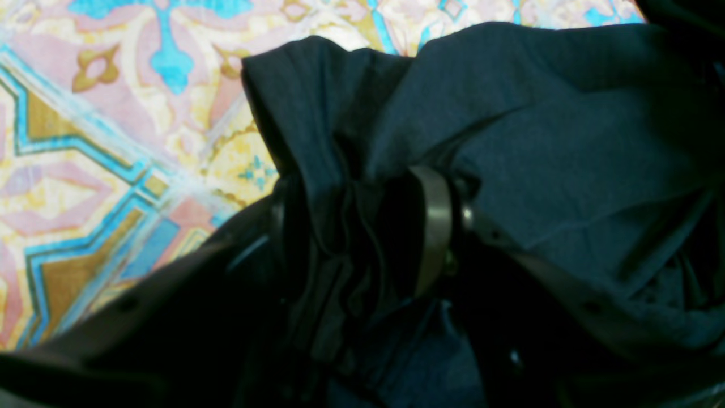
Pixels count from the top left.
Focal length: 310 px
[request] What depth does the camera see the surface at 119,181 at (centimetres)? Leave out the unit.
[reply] 10.5
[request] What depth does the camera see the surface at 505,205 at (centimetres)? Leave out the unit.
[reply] 12.9
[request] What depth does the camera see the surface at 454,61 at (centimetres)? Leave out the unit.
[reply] 13.2
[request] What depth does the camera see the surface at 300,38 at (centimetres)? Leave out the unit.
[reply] 13.1
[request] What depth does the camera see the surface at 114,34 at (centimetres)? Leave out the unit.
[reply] 10.8
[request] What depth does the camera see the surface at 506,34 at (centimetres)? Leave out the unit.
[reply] 14.1
